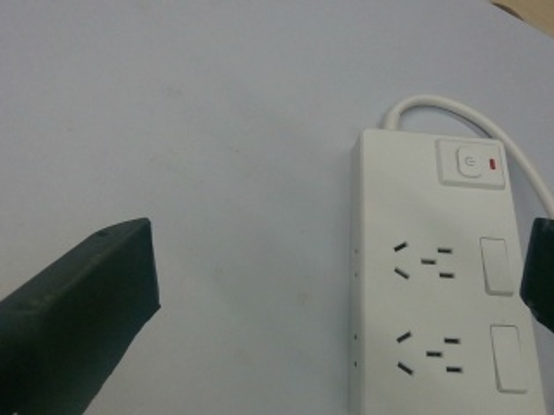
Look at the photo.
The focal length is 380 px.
Is it the spot at (x=66, y=211) or the spot at (x=373, y=253) that's closer to the camera? Tell me briefly.
Closer: the spot at (x=373, y=253)

Is the spot at (x=224, y=30) nearer the camera than the spot at (x=440, y=166), or is it the reverse? Tell me briefly.
The spot at (x=440, y=166), I think.

Find the distance between the spot at (x=360, y=203) and the camera. Round it. Tell me briefly.
Looks like 0.20 m.

Estimate the distance that separates the spot at (x=203, y=324) and the spot at (x=224, y=30). Round it. Tell me briefly.
Roughly 0.19 m.

Q: distance between the spot at (x=373, y=253) and the spot at (x=66, y=211)? Round it. Tell me briefly.
0.17 m or so.

What's the depth to the spot at (x=38, y=218)? Round it. Tell me briefly.
I'd estimate 0.21 m.

Distance, the spot at (x=440, y=166) to the spot at (x=360, y=203)? Round it. Tell me briefly.
The distance is about 0.05 m.

Along the viewing direction, how far away is the spot at (x=203, y=324)? Round it. Tell me briefly.
0.19 m.

